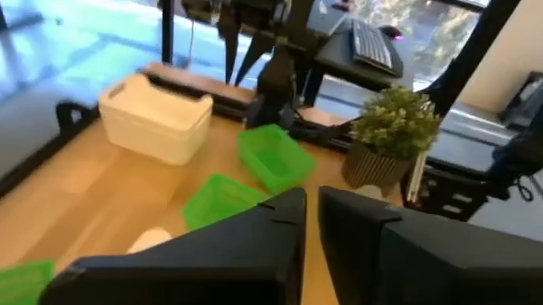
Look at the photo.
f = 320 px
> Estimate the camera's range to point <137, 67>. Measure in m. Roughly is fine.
Around 2.33 m.
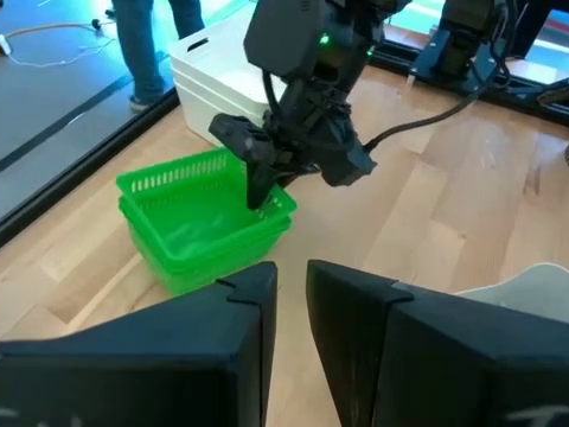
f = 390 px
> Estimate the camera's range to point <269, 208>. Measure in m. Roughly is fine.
Around 0.43 m.
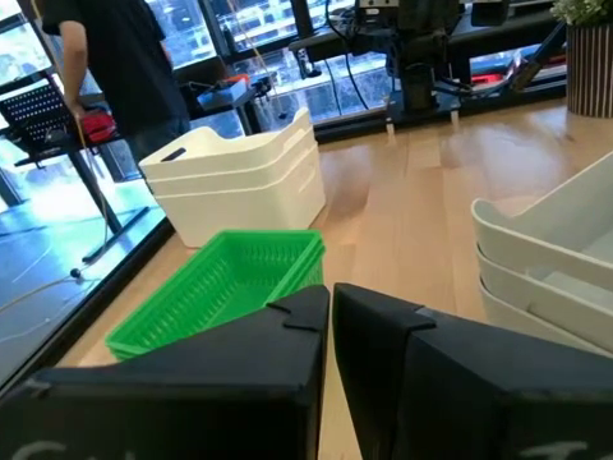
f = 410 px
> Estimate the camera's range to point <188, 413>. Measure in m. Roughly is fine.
Around 0.04 m.
